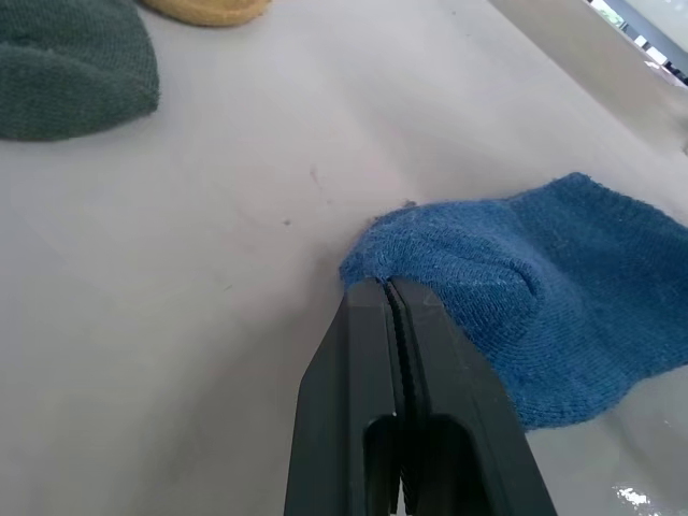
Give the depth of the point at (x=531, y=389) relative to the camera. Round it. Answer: About 10 cm
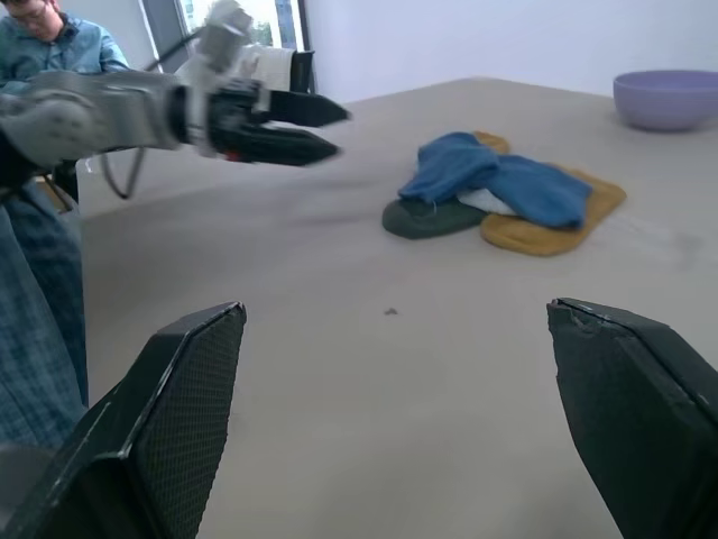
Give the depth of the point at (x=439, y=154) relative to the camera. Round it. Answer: About 42 cm
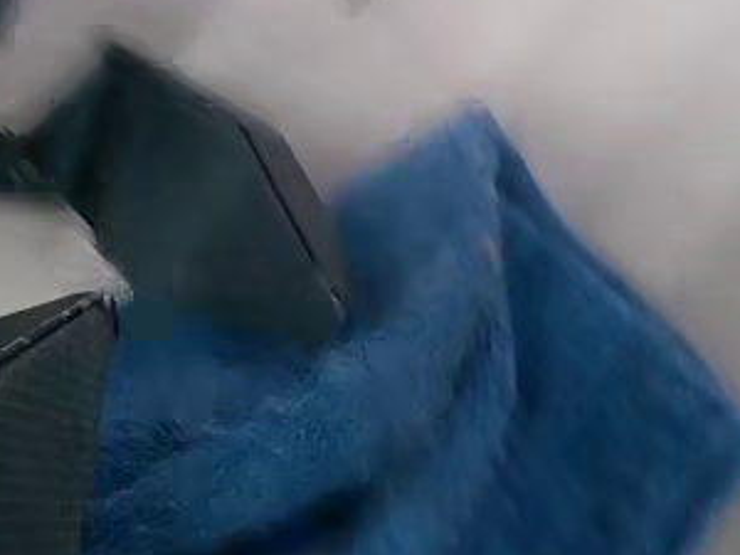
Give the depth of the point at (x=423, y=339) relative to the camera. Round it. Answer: About 13 cm
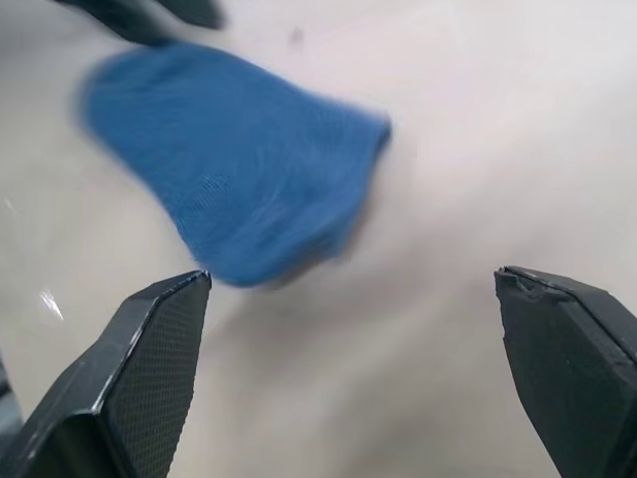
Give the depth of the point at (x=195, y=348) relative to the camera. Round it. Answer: About 9 cm
